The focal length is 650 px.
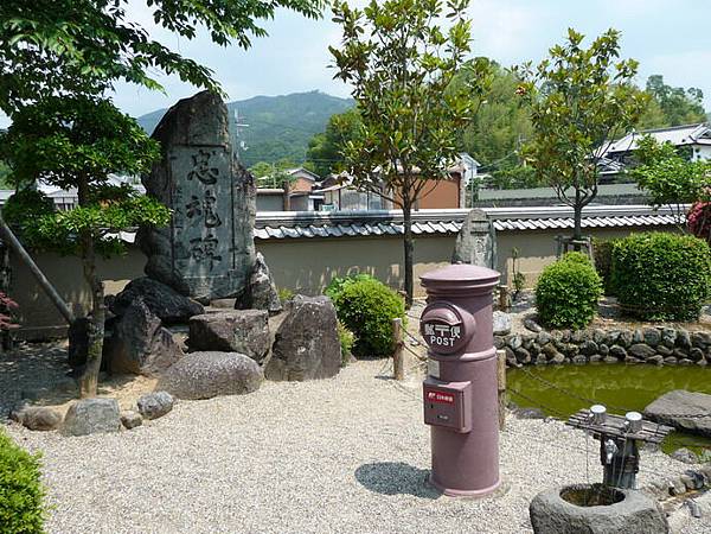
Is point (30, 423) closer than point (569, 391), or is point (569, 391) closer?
point (30, 423)

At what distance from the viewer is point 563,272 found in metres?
11.3

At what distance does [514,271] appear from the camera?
14.8m

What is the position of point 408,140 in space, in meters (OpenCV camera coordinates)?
(0.98, -2.34, 12.01)

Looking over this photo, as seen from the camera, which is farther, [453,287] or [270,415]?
[270,415]

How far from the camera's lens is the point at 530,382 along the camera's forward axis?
998cm

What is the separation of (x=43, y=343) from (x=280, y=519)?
296 inches

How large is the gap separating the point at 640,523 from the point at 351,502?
6.64 feet

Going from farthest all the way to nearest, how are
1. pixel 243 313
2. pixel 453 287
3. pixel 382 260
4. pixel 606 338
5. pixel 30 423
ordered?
1. pixel 382 260
2. pixel 606 338
3. pixel 243 313
4. pixel 30 423
5. pixel 453 287

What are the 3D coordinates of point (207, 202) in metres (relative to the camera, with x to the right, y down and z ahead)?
(-2.12, -0.93, 9.31)

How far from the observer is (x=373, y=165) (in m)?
12.3

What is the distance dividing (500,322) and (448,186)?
16675mm

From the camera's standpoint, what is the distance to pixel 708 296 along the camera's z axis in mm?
11766

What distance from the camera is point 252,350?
8.20m

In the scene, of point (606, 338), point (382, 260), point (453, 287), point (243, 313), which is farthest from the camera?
point (382, 260)

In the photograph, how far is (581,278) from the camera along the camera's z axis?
1127 centimetres

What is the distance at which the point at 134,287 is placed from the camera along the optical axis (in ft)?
28.4

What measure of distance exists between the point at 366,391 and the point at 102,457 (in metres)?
3.36

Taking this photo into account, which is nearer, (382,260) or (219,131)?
(219,131)

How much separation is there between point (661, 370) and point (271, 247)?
23.7 feet

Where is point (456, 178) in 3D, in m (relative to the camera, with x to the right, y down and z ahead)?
(3.79, -3.31, 24.23)

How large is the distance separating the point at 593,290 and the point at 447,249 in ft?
12.0

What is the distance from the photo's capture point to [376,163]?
1222cm
